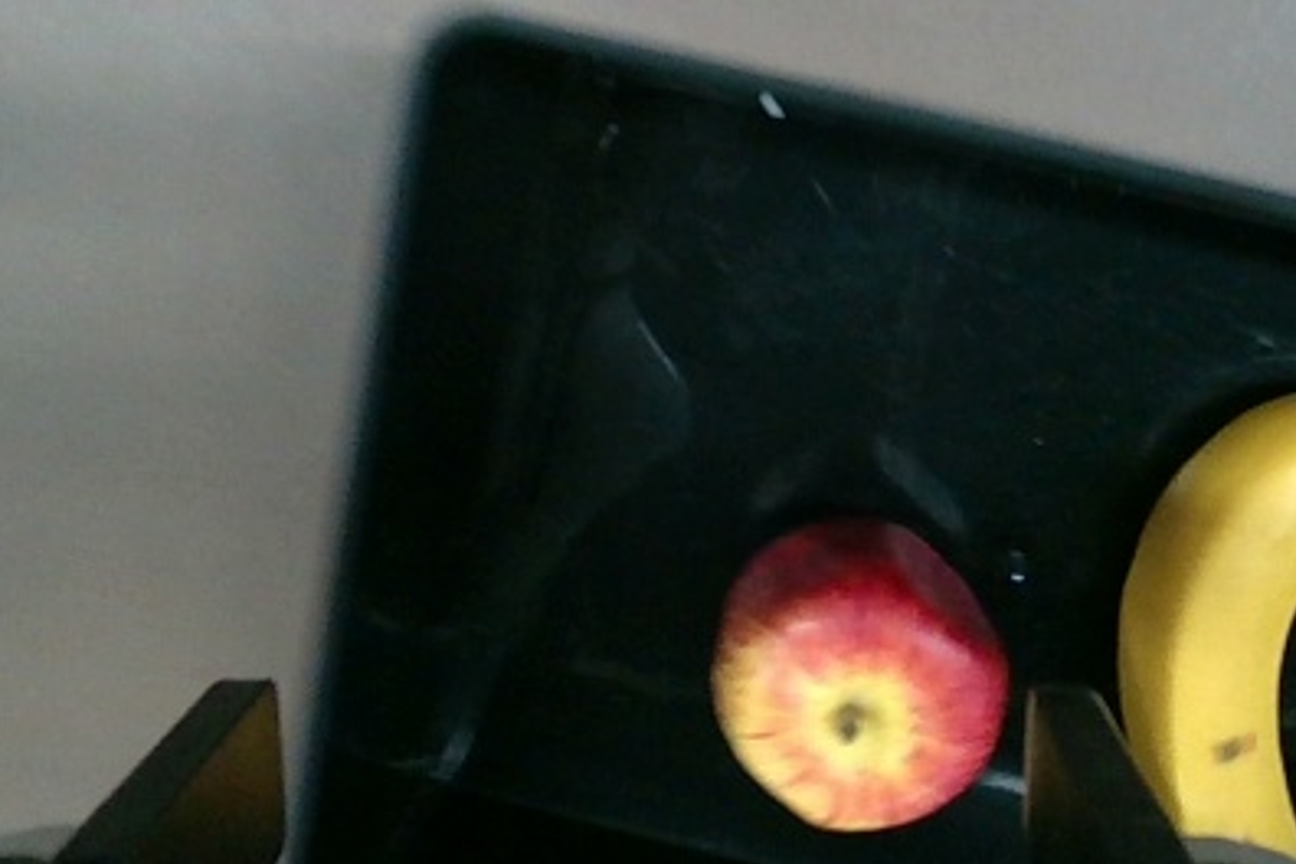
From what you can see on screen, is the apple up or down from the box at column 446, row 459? down
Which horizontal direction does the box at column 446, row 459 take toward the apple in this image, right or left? right
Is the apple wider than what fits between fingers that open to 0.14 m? no
